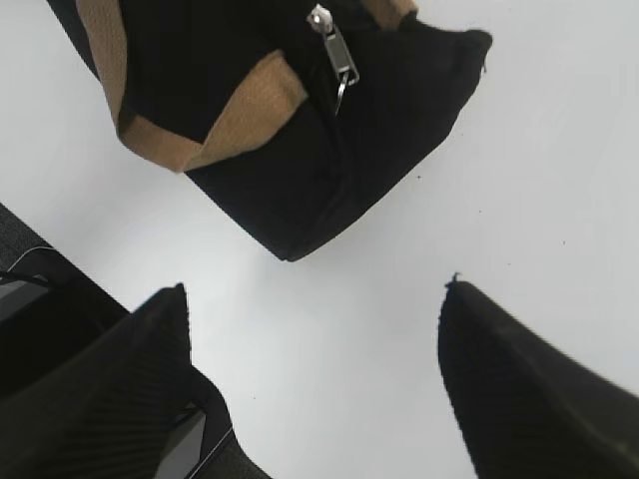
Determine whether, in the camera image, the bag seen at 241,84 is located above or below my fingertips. Above
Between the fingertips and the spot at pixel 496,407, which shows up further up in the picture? The fingertips
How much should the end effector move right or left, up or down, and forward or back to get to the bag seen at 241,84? 3.0 cm to the left, 4.0 cm up, 11.8 cm forward
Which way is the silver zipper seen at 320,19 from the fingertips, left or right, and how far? 0.4 cm to the right
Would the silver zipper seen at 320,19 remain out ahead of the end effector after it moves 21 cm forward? No
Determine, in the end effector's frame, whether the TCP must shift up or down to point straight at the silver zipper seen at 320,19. Up
